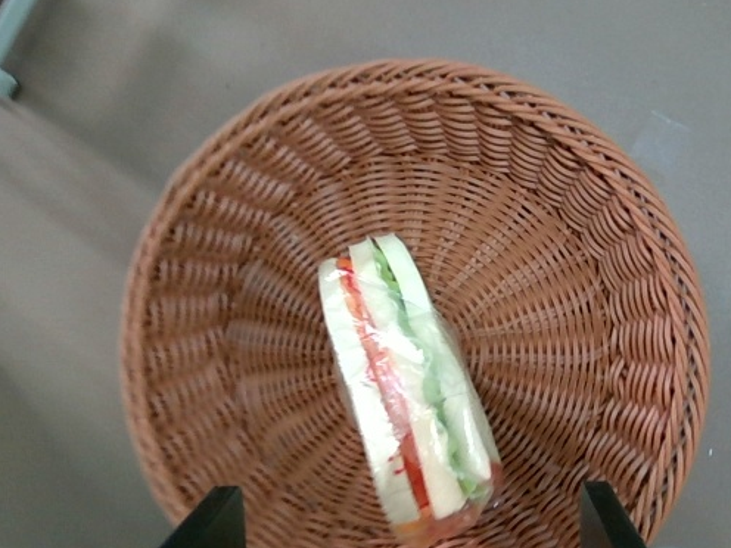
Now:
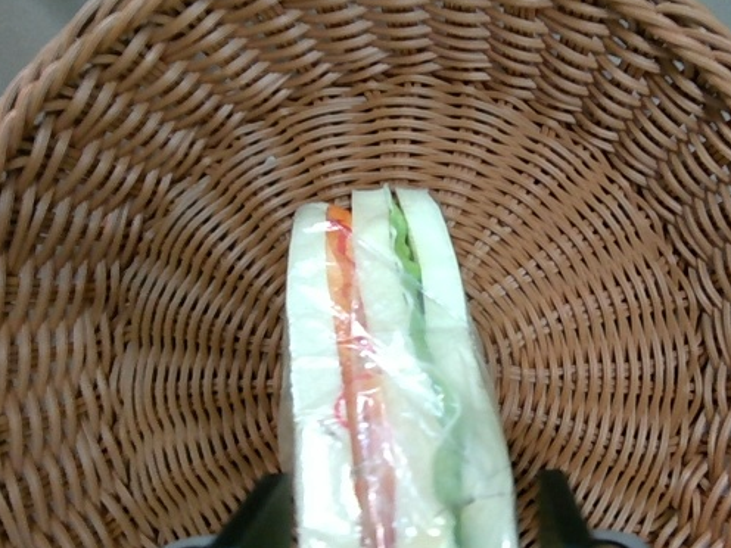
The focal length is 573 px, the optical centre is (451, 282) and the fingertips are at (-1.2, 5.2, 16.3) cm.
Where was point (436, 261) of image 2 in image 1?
[406, 277]
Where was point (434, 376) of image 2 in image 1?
[416, 343]
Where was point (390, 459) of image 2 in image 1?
[399, 390]
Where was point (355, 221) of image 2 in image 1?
[355, 265]
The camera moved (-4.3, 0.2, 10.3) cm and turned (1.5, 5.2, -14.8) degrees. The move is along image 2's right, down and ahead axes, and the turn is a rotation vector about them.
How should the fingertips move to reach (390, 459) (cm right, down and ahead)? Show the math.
In image 1: (399, 390)
Lens distortion: small
Corrected for the turn = (399, 390) rotated by (-1.5, -5.2, 14.8) degrees = (318, 383)
Parallax in y = 383 − 459 = -76 px
Pixels from centre = 383 − 282 = 101 px
Depth = (focal length × move down − pixels from centre × move ahead) ÷ parallax = (573 × 0.2 − 101 × 10.3) ÷ (-76) = (114.6 − 1040.3) ÷ (-76) = -925.7 ÷ (-76) = 12.2 cm
Right of the camera = (x − centre x) × depth ÷ focal length = (390 − 451) × 12.2 ÷ 573 = -1.3 cm
Down from the camera = (y − centre y) × depth ÷ focal length = (459 − 282) × 12.2 ÷ 573 = 3.8 cm
From the fingertips = (right, down, depth) − fingertips = (-1.3, 3.8, 12.2) − (-1.2, 5.2, 16.3) = (-0.1, -1.4, -4.1) cm
Would closing now pinch that exact spot? no
